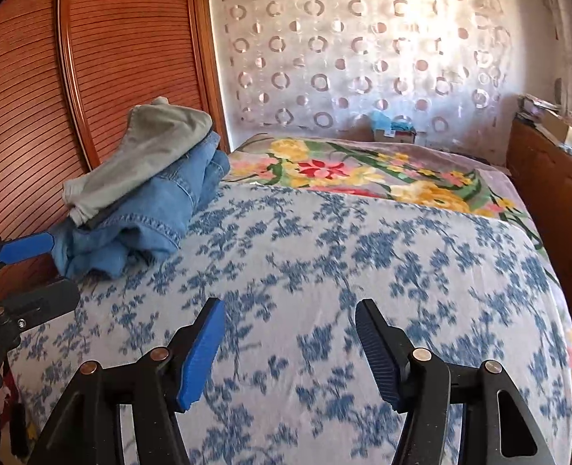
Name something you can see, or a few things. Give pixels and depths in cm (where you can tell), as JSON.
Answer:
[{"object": "wooden wardrobe", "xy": [82, 76]}, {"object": "bed", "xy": [334, 245], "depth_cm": 33.0}]

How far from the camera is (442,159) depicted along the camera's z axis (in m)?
1.114

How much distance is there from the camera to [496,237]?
30.4 centimetres

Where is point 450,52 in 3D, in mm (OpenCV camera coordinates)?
(1164, -1297, 1252)

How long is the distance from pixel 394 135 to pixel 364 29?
0.846 meters

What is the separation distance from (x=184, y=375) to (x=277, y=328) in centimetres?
18.4

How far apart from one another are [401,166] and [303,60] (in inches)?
49.27

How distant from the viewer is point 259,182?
1009 millimetres

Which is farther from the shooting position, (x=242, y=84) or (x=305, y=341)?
(x=242, y=84)

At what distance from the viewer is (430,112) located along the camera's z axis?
5.255 feet

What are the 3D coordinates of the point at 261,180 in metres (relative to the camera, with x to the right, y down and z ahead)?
(-0.097, -0.205, 1.020)

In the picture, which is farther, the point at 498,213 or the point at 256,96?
the point at 256,96

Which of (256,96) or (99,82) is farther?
(256,96)

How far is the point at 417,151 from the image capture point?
3.864ft

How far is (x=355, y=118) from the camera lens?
186.7 centimetres

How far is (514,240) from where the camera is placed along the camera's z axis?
0.293m

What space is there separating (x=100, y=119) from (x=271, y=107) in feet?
5.300

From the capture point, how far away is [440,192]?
3.006ft
